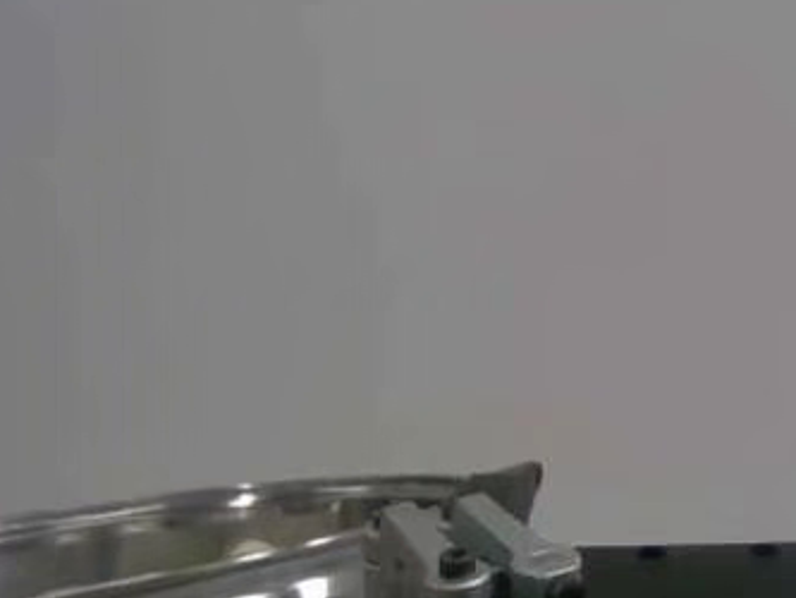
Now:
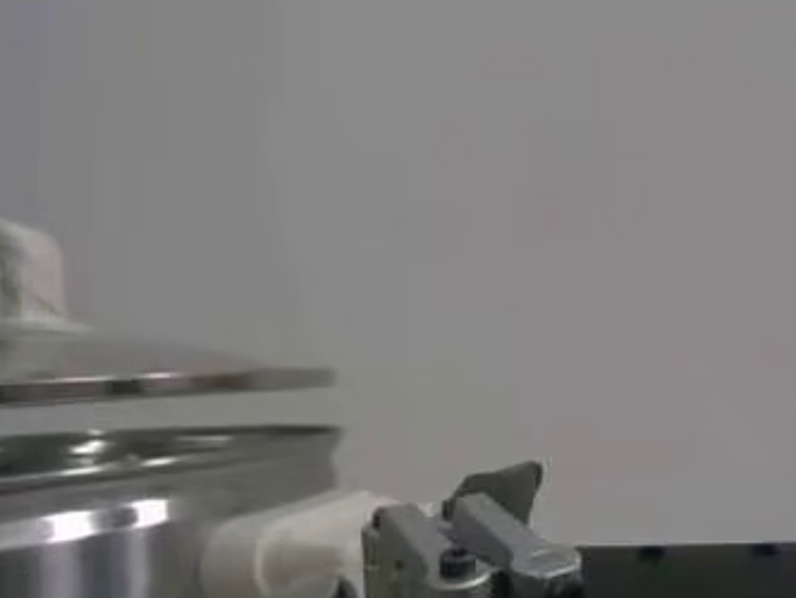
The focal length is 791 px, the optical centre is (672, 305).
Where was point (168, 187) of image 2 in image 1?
[279, 239]
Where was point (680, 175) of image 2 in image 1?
[770, 196]
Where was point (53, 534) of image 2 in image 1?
out of view
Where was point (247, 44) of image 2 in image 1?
[344, 96]
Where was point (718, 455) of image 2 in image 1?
out of view
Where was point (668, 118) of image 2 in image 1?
[754, 139]
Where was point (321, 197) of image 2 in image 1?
[420, 239]
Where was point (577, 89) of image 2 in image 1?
[662, 117]
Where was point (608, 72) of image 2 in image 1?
[692, 98]
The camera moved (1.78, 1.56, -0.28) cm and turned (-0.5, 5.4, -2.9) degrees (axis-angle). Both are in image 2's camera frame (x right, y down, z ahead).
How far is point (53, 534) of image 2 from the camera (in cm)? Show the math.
In image 1: out of view, so can't triangulate
Estimated depth ≈ 20.5 cm
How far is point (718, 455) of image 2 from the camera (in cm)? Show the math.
In image 1: out of view, so can't triangulate
Estimated depth ≈ 64.4 cm
